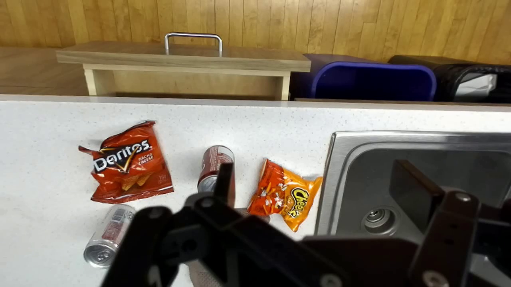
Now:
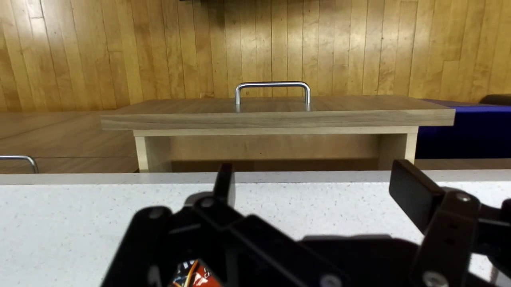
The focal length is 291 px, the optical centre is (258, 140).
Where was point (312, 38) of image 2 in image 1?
out of view
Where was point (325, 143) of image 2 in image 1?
[236, 83]
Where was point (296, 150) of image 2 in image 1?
[215, 88]
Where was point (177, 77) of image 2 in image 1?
[122, 19]
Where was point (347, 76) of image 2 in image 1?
[282, 30]
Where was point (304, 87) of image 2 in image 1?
[217, 38]
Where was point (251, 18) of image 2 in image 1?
out of view
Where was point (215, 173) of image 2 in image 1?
[147, 98]
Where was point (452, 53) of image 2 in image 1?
[370, 16]
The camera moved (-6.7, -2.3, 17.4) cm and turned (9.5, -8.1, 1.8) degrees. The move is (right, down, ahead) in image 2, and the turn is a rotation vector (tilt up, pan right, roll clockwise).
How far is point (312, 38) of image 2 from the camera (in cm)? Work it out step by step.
In image 1: out of view, so can't triangulate
Depth by eye ≈ 108.7 cm
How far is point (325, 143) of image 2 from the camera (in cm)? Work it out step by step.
In image 1: (236, 83)
Lens distortion: small
Without the rotation = (236, 83) rotated by (-9.5, 8.1, -1.8) degrees = (276, 132)
Parallax in x = 276 - 325 = -49 px
Pixels from centre = 276 - 258 = 18 px
Depth = (focal length × move right - pixels from centre × move ahead) / parallax = (291 × (-6.7) - 18 × 17.4) / (-49) = (-1949.7 - 313.2) / (-49) = -2262.9 / (-49) = 46.2 cm
